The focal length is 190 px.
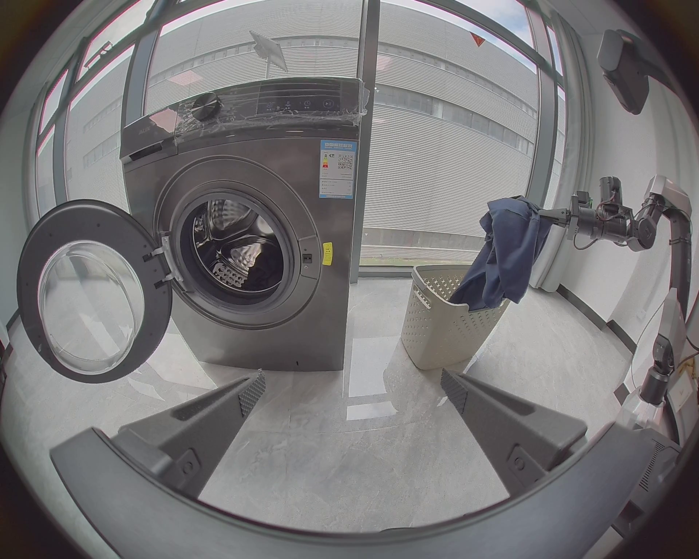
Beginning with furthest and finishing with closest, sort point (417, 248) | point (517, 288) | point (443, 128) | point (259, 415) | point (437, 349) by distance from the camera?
point (417, 248), point (443, 128), point (437, 349), point (259, 415), point (517, 288)

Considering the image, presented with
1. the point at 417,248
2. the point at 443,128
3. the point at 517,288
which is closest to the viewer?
the point at 517,288

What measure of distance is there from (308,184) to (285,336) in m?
0.423

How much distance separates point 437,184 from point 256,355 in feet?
4.443

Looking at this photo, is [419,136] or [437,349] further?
[419,136]

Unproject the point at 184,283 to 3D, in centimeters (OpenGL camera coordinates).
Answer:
(-46.5, -1.3, -43.0)

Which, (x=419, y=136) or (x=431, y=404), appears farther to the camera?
(x=419, y=136)

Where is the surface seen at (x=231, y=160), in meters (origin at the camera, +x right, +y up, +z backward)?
(-0.227, 0.229, -0.293)

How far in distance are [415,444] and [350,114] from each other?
836 millimetres

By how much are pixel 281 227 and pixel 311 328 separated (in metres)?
0.294

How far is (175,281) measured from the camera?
1.380ft

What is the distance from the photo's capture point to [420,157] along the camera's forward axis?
0.995 meters

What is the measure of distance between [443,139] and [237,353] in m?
1.541

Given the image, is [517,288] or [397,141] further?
[397,141]

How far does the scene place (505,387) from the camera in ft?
1.891

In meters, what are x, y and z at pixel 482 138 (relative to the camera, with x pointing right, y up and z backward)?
(0.910, 0.957, -0.932)

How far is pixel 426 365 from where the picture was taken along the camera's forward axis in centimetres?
66.6

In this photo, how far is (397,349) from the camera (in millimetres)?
777

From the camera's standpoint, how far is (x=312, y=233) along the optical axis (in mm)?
393

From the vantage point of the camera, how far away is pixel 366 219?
45.98 inches

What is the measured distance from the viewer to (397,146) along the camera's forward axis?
95.3cm

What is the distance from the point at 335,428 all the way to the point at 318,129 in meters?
0.756

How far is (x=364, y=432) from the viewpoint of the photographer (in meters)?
0.479
